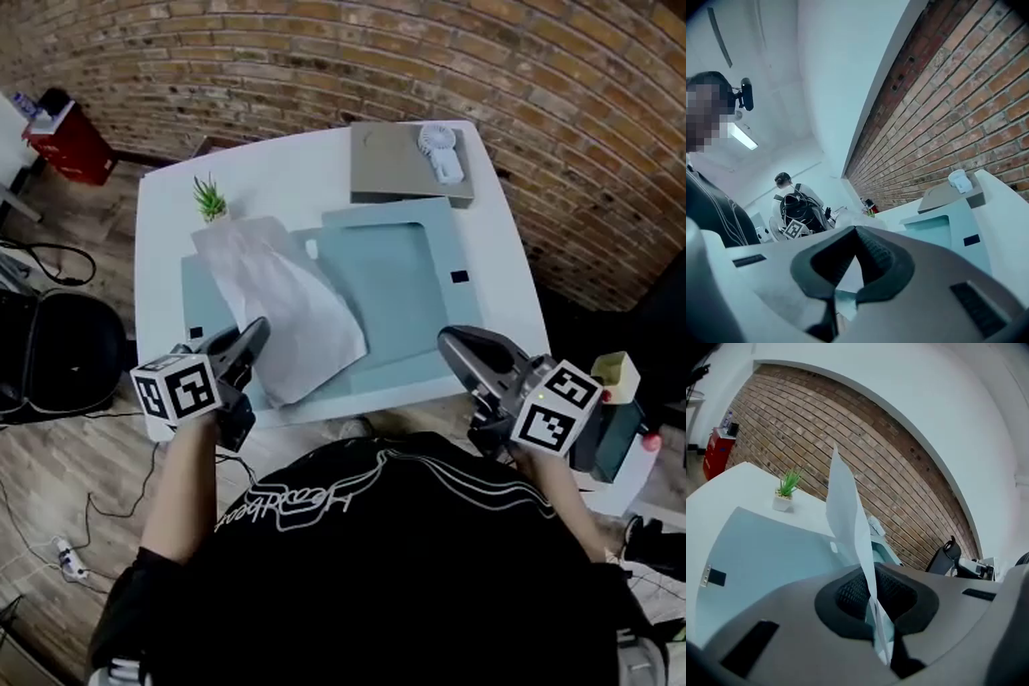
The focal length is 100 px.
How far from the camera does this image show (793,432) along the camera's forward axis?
0.557 meters

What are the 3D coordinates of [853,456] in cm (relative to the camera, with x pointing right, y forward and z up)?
(-3.1, 61.8, 38.3)

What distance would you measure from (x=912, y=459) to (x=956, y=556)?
0.972 meters

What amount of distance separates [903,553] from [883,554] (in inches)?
23.13

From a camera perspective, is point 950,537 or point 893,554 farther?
point 950,537

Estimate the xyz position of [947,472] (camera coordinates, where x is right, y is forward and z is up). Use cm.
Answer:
(62.3, 51.5, 29.9)

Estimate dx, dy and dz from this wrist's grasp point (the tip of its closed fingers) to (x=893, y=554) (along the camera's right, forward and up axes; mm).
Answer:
(125, 281, -116)

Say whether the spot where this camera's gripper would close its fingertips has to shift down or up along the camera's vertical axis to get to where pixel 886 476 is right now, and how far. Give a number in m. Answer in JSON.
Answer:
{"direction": "up", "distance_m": 0.316}

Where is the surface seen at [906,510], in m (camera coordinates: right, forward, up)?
(0.373, 0.723, 0.034)

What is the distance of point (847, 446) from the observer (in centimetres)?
59.8

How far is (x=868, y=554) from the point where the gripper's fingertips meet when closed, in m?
0.021

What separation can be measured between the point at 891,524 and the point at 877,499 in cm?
23.6

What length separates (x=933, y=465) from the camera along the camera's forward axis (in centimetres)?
60.7

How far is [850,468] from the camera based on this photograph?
0.640 metres

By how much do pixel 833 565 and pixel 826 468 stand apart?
616 millimetres

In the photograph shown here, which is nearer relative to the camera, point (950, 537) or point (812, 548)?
point (812, 548)

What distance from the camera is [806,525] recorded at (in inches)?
11.31

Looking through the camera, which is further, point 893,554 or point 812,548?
point 893,554

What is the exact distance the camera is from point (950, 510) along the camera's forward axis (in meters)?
0.712

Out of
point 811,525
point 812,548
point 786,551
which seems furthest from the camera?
point 811,525

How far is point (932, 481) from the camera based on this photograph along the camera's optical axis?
2.115ft

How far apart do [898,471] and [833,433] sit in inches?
20.38

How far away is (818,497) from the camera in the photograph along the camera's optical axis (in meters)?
0.706

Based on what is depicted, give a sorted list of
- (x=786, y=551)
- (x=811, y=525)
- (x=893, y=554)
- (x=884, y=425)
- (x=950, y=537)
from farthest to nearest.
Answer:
1. (x=950, y=537)
2. (x=884, y=425)
3. (x=893, y=554)
4. (x=811, y=525)
5. (x=786, y=551)

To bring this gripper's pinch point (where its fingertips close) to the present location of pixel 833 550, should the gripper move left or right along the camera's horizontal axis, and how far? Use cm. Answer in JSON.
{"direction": "left", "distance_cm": 9.2}

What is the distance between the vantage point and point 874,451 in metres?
0.603

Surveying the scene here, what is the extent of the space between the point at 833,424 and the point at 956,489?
1.018 m
